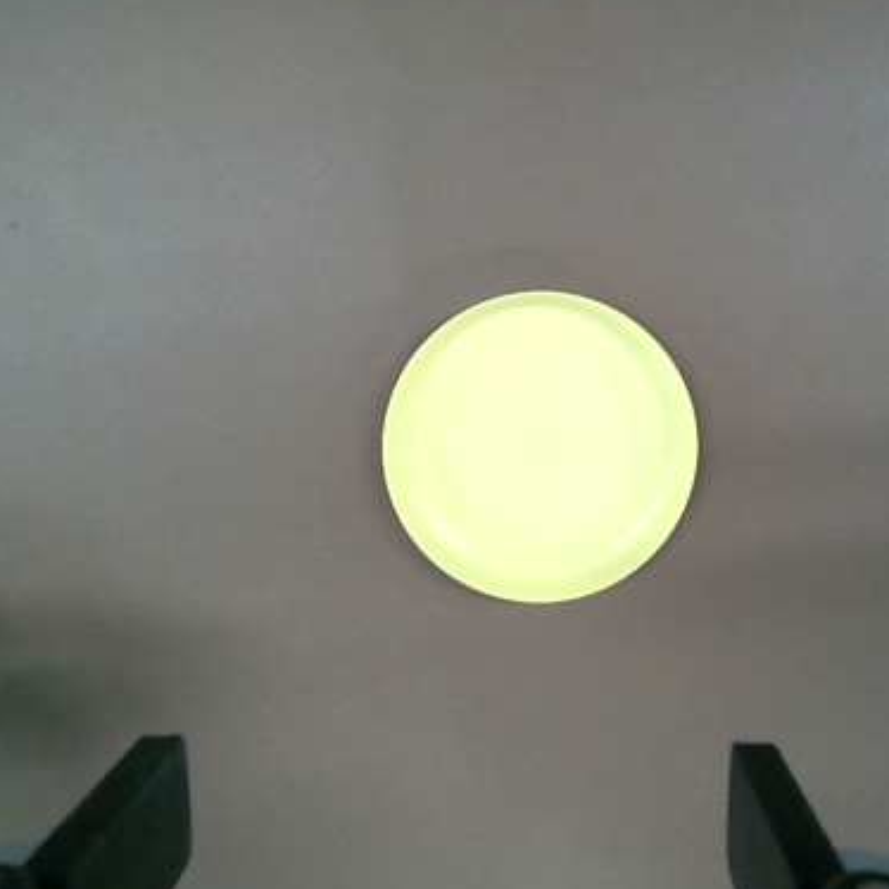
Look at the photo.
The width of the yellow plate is 185 mm.
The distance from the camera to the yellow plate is 547 mm.
